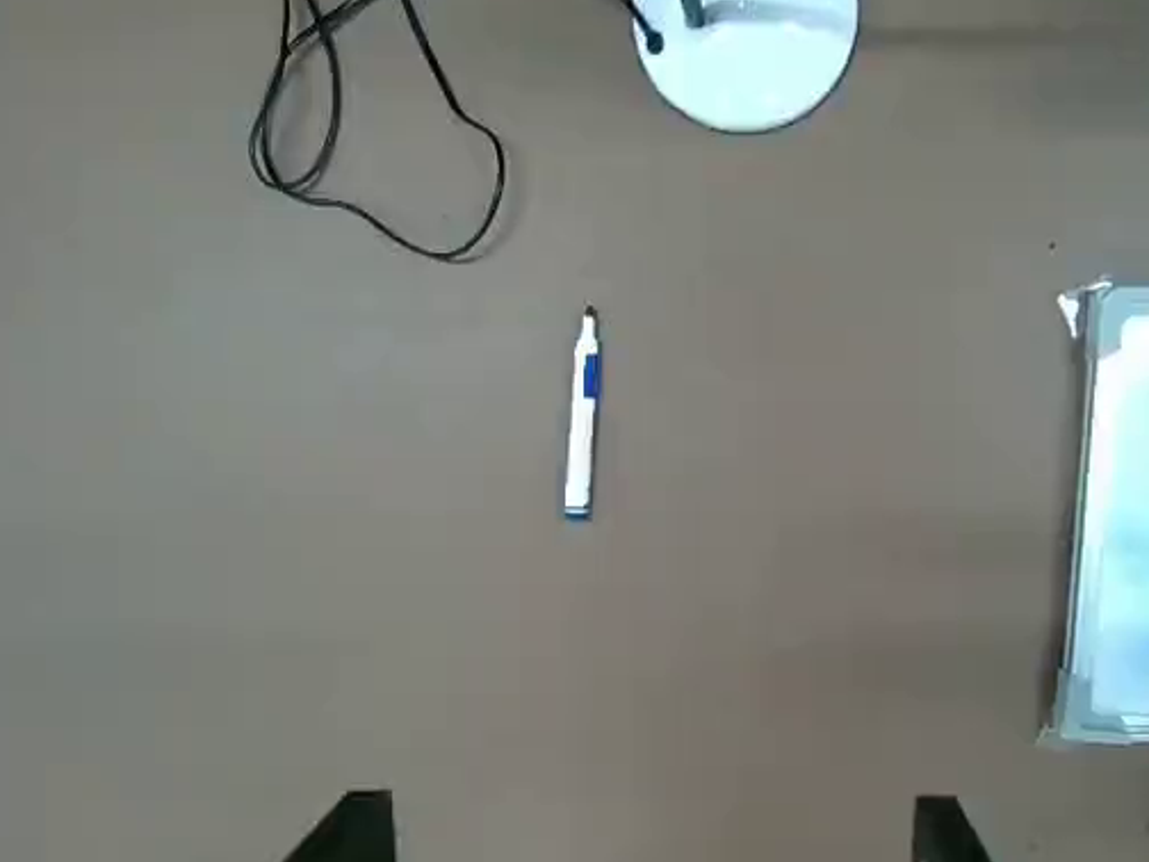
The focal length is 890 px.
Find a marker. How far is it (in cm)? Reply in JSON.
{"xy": [589, 347], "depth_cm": 56.7}
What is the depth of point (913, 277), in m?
0.564
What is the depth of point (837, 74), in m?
0.544
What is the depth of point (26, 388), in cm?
57.8
